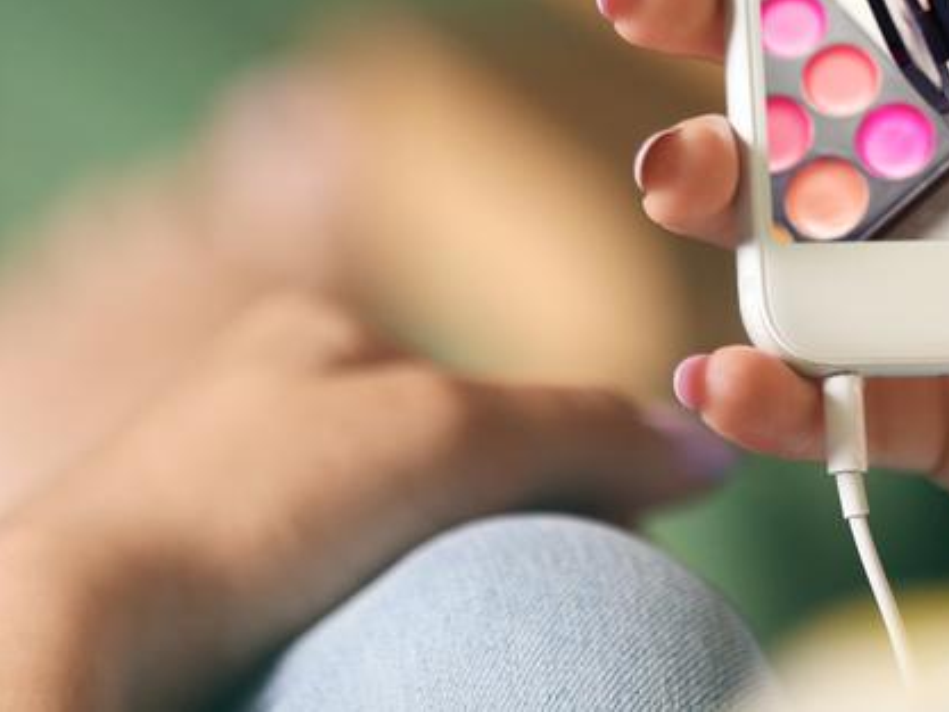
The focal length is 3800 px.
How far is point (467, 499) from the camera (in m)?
0.488
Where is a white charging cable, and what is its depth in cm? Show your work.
Pixel: (856, 503)
Opposite edges: (831, 376), (906, 683)
Size in the image = sqrt((906 - 831)^2 + (683 - 376)^2) = 316 px
Actual size ≈ 4.1 cm
Depth = focal length * actual size / size in the image = 3800 * 4.1 / 316 = 49.3 cm
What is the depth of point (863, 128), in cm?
49.6
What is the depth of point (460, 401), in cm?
49.4
